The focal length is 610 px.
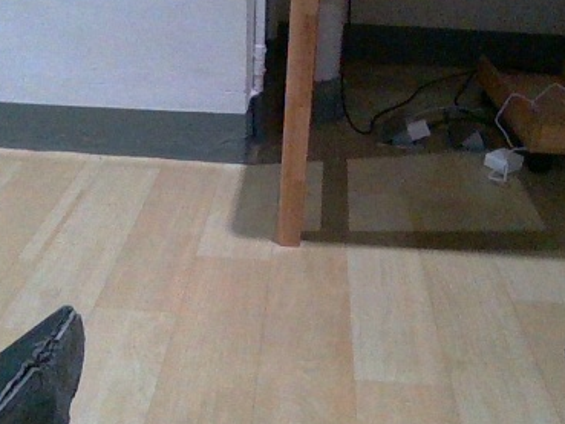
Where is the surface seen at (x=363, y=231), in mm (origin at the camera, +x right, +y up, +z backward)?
(141, -34, -1069)

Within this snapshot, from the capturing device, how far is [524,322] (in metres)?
0.89

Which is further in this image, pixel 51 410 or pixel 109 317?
pixel 109 317

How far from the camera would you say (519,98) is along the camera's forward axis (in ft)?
4.49

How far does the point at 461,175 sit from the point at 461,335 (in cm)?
49.0

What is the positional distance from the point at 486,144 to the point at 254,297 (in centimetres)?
74.3

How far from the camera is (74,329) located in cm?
9.6

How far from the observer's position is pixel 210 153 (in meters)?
1.22

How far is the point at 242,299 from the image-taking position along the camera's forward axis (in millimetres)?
904

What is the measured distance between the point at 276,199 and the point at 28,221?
441 mm

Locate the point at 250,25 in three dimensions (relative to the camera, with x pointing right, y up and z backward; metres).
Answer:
(-0.057, 0.331, -1.079)

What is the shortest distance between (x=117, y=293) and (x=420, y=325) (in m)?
0.44

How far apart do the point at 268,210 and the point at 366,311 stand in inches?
11.88

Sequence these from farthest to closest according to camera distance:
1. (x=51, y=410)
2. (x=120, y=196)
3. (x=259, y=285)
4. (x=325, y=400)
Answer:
1. (x=120, y=196)
2. (x=259, y=285)
3. (x=325, y=400)
4. (x=51, y=410)

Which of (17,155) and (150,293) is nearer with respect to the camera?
(150,293)

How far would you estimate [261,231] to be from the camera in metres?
1.05

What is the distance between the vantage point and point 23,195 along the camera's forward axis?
1116 millimetres

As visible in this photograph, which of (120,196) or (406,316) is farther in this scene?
(120,196)

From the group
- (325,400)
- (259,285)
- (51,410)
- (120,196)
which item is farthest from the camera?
(120,196)

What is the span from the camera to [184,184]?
117.8 cm

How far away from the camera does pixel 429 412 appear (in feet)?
2.42

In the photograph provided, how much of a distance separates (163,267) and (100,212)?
0.661 feet

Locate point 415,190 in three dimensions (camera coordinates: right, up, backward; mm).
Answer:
(260, 42, -1199)
